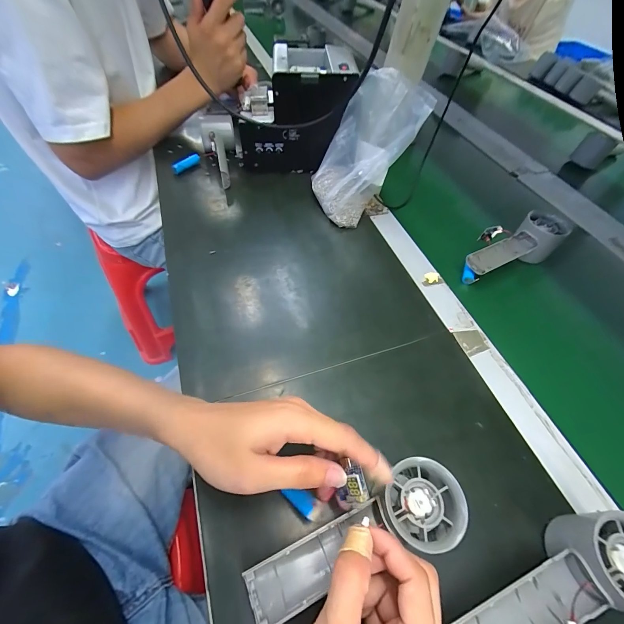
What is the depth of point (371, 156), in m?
0.385
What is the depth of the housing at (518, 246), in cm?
43.4
